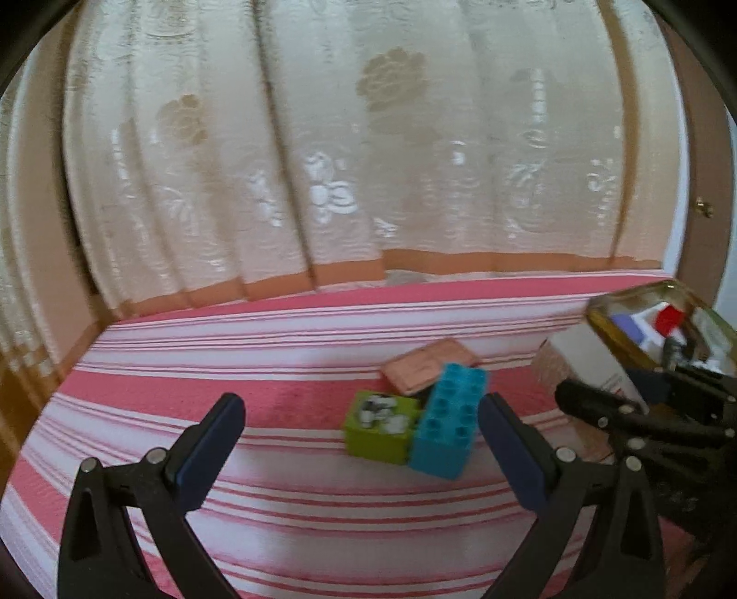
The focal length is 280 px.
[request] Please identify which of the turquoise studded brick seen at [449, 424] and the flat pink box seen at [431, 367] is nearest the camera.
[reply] turquoise studded brick
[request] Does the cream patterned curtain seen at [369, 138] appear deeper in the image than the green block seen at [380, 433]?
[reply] Yes.
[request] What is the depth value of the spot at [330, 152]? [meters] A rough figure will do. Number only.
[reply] 0.26
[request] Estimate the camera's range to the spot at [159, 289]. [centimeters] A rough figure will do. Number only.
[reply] 34
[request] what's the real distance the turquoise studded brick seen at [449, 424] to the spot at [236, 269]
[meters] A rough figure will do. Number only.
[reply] 0.32
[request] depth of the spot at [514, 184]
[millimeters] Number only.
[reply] 301
